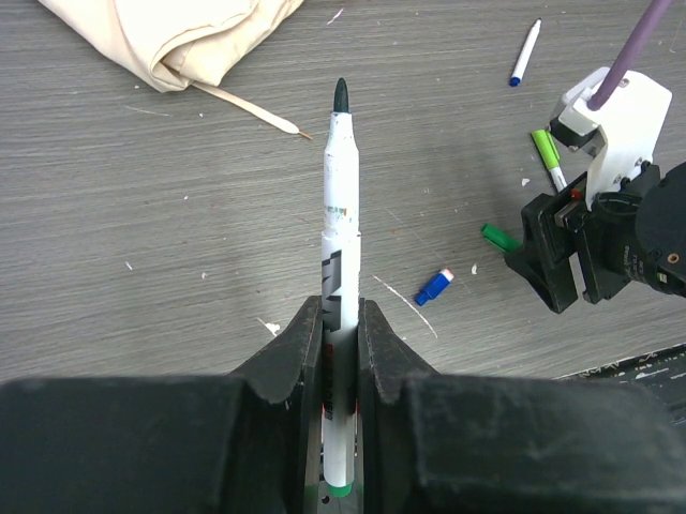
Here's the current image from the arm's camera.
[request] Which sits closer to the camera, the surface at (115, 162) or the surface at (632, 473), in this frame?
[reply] the surface at (632, 473)
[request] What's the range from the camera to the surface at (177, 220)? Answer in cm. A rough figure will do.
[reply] 34 cm
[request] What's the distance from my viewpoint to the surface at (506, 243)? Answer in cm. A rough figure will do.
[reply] 39 cm
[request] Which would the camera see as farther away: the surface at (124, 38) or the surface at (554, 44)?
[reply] the surface at (554, 44)
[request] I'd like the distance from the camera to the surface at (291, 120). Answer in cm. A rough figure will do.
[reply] 37 cm
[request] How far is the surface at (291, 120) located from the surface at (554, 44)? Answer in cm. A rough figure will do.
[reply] 30 cm
